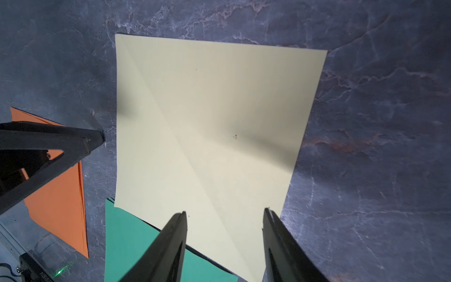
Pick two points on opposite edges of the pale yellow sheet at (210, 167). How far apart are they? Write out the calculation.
Real span ≈ 18.9 cm
Endpoints: (204, 254), (221, 42)
Span in the image = √((221 - 204)² + (254 - 42)²) = 213 px
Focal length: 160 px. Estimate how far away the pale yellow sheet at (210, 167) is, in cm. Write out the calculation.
Distance from the camera = focal length · real span / span in the image = 160 · 18.9 / 213 = 14.2 cm
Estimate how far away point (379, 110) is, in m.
0.097
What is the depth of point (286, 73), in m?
0.112
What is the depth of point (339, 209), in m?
0.114
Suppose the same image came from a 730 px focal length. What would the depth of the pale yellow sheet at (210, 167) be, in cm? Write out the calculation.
Distance from the camera = focal length · real span / span in the image = 730 · 18.9 / 213 = 64.8 cm
